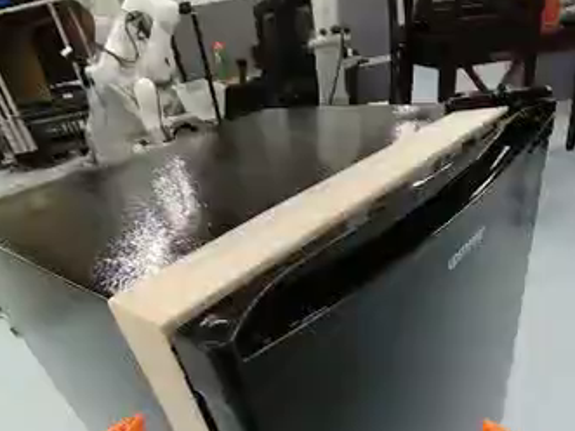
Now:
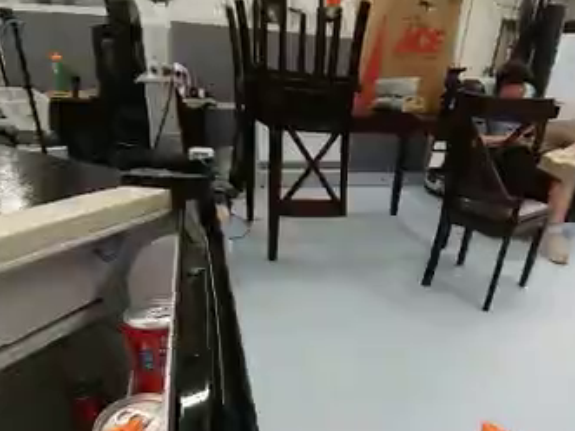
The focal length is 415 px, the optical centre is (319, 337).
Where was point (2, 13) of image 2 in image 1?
[182, 7]
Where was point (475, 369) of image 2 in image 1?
out of view
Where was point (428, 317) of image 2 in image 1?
out of view
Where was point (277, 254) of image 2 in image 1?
hidden
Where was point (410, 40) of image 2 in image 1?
out of view
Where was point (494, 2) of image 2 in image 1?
out of view
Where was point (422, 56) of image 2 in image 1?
out of view
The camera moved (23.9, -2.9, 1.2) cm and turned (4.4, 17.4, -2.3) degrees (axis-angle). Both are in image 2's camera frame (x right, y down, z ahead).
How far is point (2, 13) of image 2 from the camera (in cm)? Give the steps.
In image 1: (182, 7)
Lens distortion: too large to triangulate
Estimated depth ≈ 177.7 cm
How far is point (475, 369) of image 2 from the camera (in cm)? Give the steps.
In image 1: out of view, so can't triangulate
Estimated depth ≈ 158.6 cm
